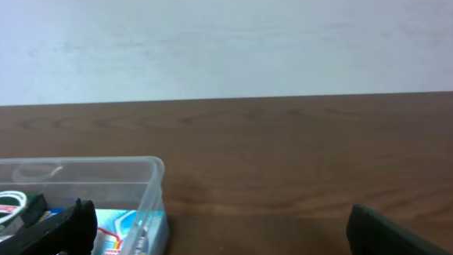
Should the TCP slide left or right to align with the dark green Zam-Buk box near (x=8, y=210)?
left
Looking at this photo, what's the depth of the dark green Zam-Buk box? (in centimetres) Digits only.
27.2
